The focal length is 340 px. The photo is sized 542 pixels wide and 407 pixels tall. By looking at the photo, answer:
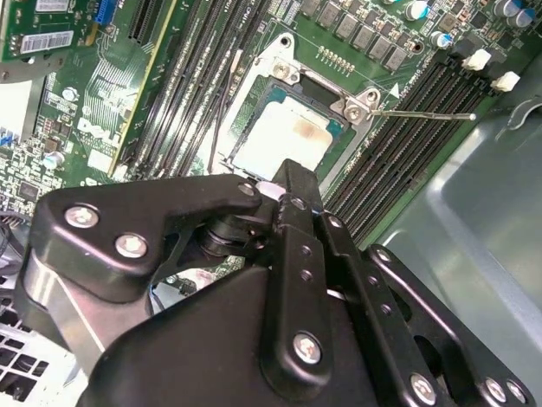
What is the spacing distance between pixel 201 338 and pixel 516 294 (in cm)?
13.3

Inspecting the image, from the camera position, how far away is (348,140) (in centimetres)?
20.4

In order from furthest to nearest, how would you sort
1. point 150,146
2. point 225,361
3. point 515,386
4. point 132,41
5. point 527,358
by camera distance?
point 150,146 → point 132,41 → point 527,358 → point 515,386 → point 225,361

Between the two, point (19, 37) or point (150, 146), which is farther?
point (150, 146)

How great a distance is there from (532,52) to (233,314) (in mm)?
210

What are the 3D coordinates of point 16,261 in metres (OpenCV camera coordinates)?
(-0.182, 0.042, 0.243)

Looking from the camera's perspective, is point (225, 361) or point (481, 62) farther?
point (481, 62)

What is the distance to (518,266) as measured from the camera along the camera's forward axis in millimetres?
142

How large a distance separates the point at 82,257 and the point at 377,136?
0.582 ft

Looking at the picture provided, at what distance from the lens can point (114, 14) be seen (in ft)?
0.570

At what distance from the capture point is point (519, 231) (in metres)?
0.149

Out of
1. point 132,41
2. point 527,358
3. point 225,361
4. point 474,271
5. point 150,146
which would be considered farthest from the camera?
point 150,146

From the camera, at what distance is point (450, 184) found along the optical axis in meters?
0.204

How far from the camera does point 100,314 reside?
0.064m

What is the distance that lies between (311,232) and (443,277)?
0.334 feet

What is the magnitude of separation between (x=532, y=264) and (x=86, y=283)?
158 mm

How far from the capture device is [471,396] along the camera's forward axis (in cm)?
8.5

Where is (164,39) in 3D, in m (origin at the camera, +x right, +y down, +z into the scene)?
(-0.048, -0.075, 0.154)

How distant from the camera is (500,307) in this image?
140 millimetres

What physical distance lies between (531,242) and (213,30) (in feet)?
0.582

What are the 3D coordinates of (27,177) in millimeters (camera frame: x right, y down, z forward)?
(-159, -17, 221)

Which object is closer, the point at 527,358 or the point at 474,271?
the point at 527,358

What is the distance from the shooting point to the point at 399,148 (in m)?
0.203
